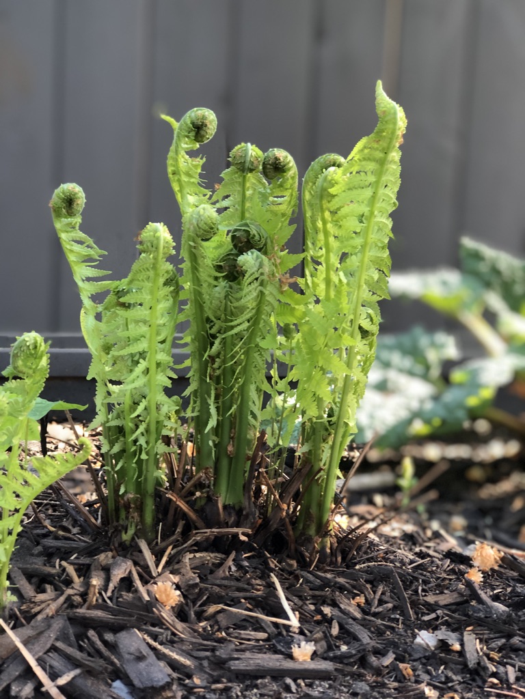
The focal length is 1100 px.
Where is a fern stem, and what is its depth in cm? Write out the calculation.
Pixel: (152, 405)
Endpoints: (148, 539), (158, 235)
Span in pixels = sqrt((158 - 148)^2 + (539 - 235)^2) = 304 px
Actual span: about 21.4 cm
Depth = focal length * actual span / span in pixels = 1100 * 21.4 / 304 = 77.4 cm
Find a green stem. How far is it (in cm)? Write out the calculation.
Pixel: (353, 349)
Endpoints: (325, 520), (392, 132)
Span in pixels = sqrt((392 - 325)^2 + (520 - 132)^2) = 394 px
Actual span: about 28.4 cm
Depth = focal length * actual span / span in pixels = 1100 * 28.4 / 394 = 79.3 cm
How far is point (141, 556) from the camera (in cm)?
77.1
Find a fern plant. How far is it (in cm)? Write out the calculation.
Pixel: (243, 313)
Endpoints: (132, 530), (380, 86)
Span in pixels = sqrt((380 - 132)^2 + (530 - 86)^2) = 509 px
Actual span: about 36.2 cm
Depth = focal length * actual span / span in pixels = 1100 * 36.2 / 509 = 78.2 cm
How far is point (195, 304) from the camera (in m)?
0.788
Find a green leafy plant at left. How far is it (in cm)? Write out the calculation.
Pixel: (126, 357)
Endpoints: (78, 186), (148, 536)
Span in pixels = sqrt((148 - 78)^2 + (536 - 186)^2) = 357 px
Actual span: about 25.1 cm
Depth = focal length * actual span / span in pixels = 1100 * 25.1 / 357 = 77.3 cm
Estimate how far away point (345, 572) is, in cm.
81.2
